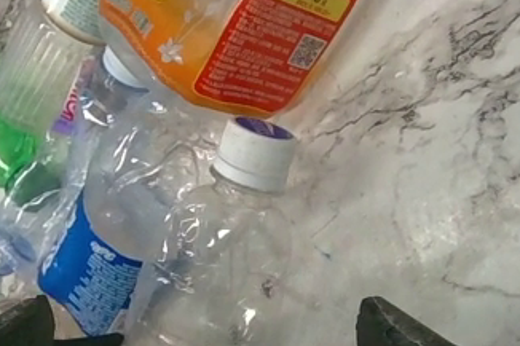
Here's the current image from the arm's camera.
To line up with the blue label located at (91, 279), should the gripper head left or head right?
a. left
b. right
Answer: a. left
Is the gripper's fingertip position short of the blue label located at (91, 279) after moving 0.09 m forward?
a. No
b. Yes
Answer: b. Yes
